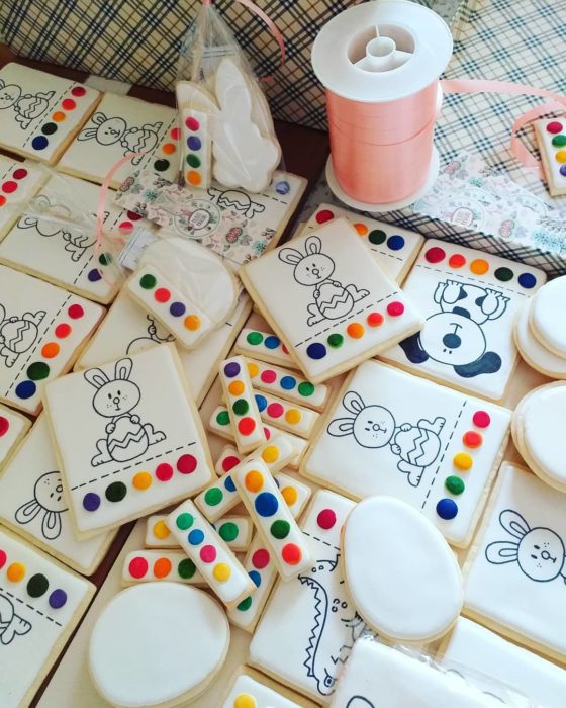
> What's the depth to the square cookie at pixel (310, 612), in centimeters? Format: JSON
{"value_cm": 52.7}
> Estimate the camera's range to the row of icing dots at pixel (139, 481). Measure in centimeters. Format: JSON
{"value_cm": 56.0}
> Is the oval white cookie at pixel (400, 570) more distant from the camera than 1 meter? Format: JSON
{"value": false}
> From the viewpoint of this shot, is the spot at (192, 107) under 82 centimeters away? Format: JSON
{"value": true}
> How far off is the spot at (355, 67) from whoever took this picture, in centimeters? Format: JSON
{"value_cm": 55.8}
